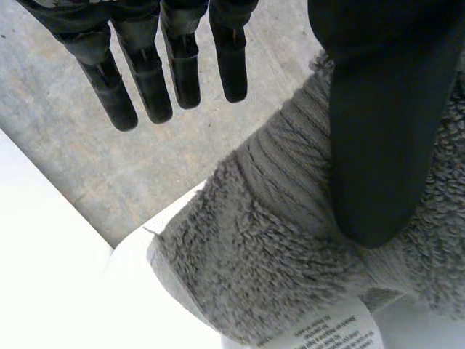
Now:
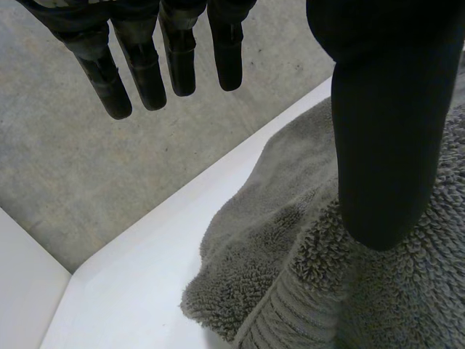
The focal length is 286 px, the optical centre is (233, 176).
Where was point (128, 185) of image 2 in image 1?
[170, 161]
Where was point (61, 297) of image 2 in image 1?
[104, 271]
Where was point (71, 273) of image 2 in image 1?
[113, 247]
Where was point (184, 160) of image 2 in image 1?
[227, 137]
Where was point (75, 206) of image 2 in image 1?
[118, 181]
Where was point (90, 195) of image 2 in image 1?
[132, 171]
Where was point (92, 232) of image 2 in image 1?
[133, 208]
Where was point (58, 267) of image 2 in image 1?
[101, 241]
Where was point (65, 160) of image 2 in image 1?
[108, 134]
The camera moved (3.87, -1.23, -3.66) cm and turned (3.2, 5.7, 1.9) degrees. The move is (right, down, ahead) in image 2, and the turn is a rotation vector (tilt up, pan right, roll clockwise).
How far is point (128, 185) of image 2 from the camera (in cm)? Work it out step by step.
Same point in image 1: (170, 161)
Lens distortion: small
Corrected for the turn = (170, 161) rotated by (-3.2, -5.7, -1.9) degrees = (139, 179)
Parallax in x = 139 - 128 = 11 px
Pixels from centre = 139 - 233 = -94 px
Depth = (focal length * move right - pixels from centre * move ahead) / parallax = (286 * 3.87 - (-94) * (-3.66)) / 11 = (1106.82 - 344.04) / 11 = 762.78 / 11 = 69.3 cm
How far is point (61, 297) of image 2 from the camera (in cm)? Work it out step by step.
Same point in image 1: (104, 271)
Lens distortion: small
Corrected for the turn = (104, 271) rotated by (-3.2, -5.7, -1.9) degrees = (69, 300)
Parallax in x = 69 - 61 = 8 px, too small to triangulate
Depth ≈ 56.8 cm
